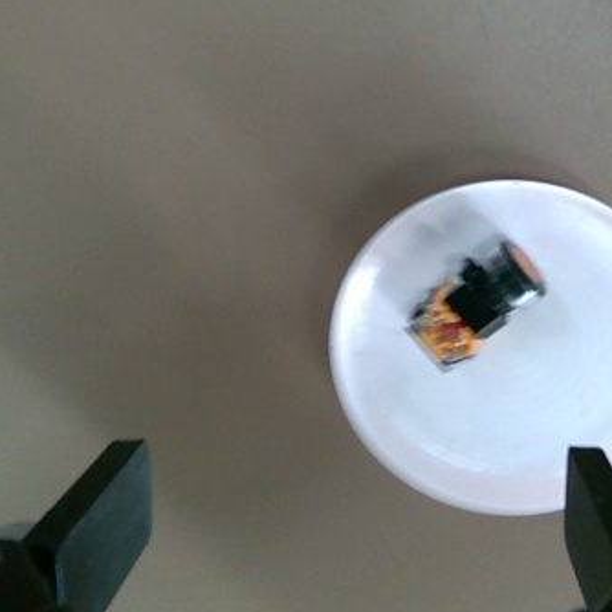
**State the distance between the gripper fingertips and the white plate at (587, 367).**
238 mm

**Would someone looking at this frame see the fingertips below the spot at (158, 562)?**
no

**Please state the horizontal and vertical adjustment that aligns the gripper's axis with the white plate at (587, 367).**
right by 106 mm, then down by 51 mm

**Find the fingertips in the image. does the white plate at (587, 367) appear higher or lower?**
higher

